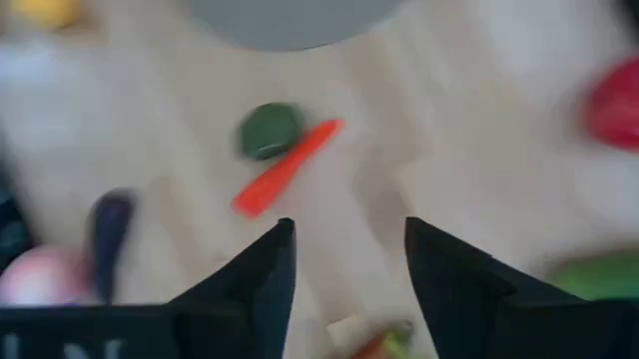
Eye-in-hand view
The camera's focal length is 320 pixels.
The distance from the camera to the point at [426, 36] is 31.6 centimetres.
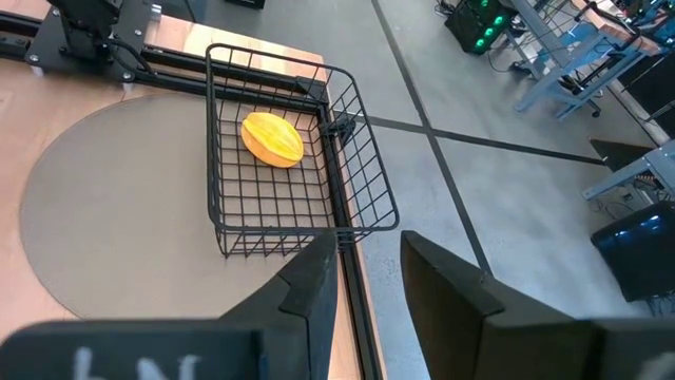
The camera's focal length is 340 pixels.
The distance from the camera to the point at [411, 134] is 211.3 centimetres.
